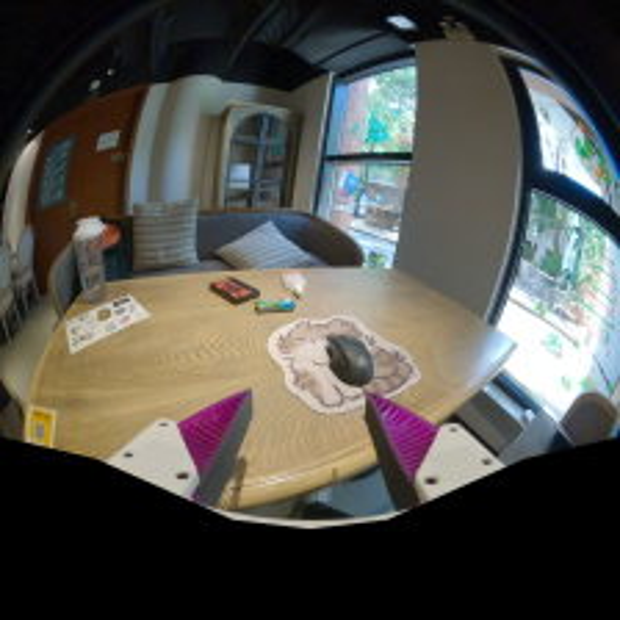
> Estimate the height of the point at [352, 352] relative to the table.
4.0 centimetres.
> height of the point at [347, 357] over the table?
3.6 centimetres.
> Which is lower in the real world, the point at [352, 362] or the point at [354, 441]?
The point at [354, 441].
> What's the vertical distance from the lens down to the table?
26.3 centimetres.
